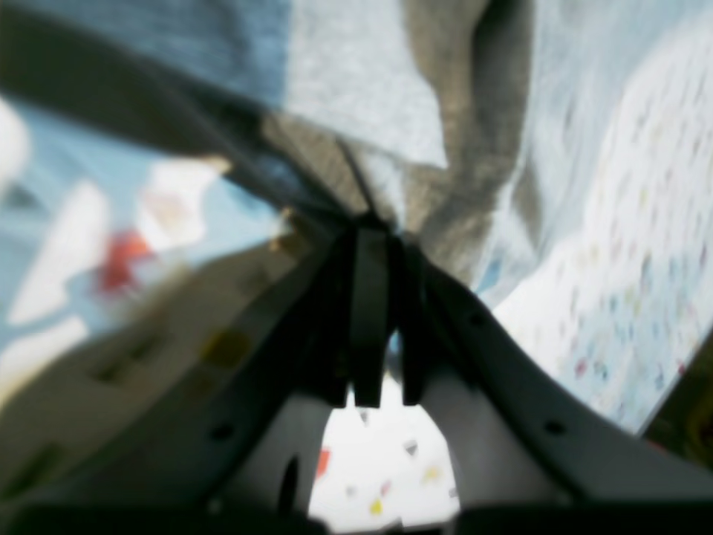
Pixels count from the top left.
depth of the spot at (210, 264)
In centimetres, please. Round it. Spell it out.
Ten centimetres
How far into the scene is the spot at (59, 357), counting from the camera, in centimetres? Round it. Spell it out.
Eight centimetres
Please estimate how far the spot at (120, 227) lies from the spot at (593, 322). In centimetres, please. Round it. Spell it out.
Twenty-five centimetres
